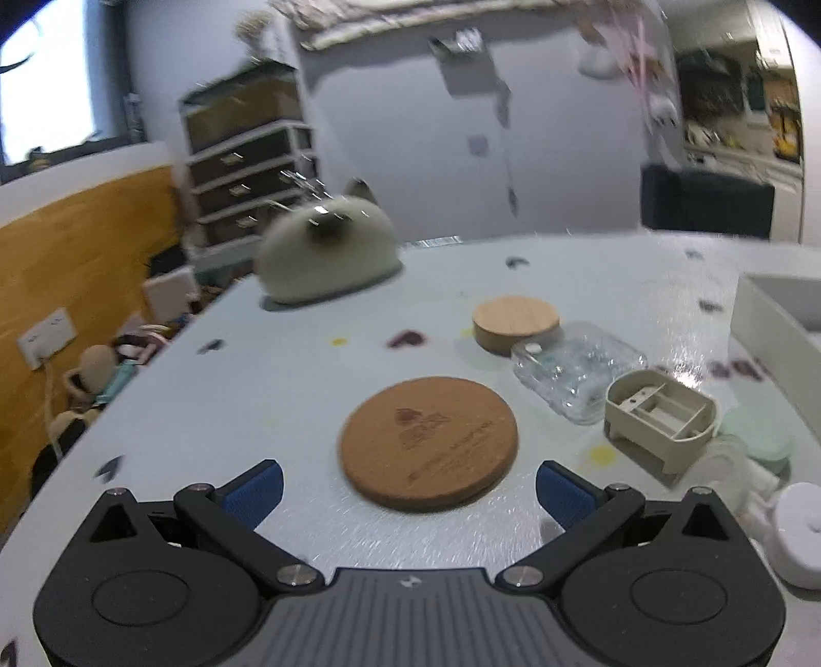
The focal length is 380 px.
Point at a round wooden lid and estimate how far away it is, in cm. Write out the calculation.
Pixel: (426, 443)
Edges: (340, 452), (517, 434)
Apparent size = √((517 − 340)² + (452 − 434)²) = 178 px
Physical size ≈ 9.5 cm
Distance from the camera = focal length × physical size ÷ apparent size = 380 × 9.5 ÷ 178 = 20.3 cm
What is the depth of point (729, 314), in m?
0.260
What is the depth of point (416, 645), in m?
0.045
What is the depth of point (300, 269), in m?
0.393
